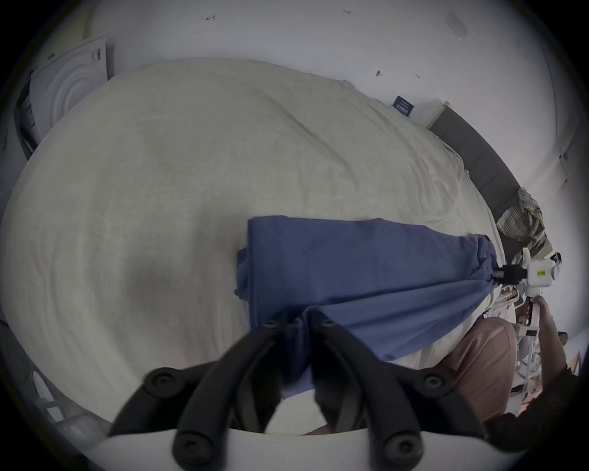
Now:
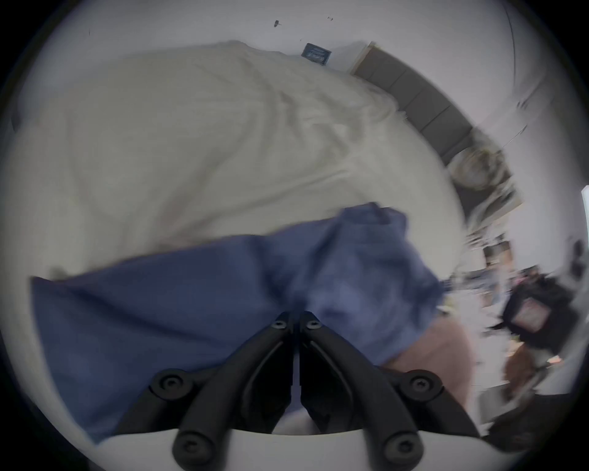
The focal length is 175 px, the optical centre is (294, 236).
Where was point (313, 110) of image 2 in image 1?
[432, 170]
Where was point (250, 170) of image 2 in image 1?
[427, 203]
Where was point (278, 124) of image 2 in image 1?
[425, 178]
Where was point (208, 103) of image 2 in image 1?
[391, 151]
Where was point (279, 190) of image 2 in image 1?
[438, 217]
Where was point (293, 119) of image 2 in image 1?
[428, 176]
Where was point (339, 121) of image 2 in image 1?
[443, 180]
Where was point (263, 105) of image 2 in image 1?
[414, 162]
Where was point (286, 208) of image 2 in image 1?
[441, 227]
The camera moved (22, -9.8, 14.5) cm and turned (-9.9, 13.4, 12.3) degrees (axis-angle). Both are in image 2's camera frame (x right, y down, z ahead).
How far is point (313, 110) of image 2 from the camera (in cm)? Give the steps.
In image 1: (432, 170)
Lens distortion: too large to triangulate
Depth by eye ≈ 28.0 cm
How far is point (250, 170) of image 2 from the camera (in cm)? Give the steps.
In image 1: (427, 203)
Lens distortion: too large to triangulate
Depth by eye ≈ 17.1 cm
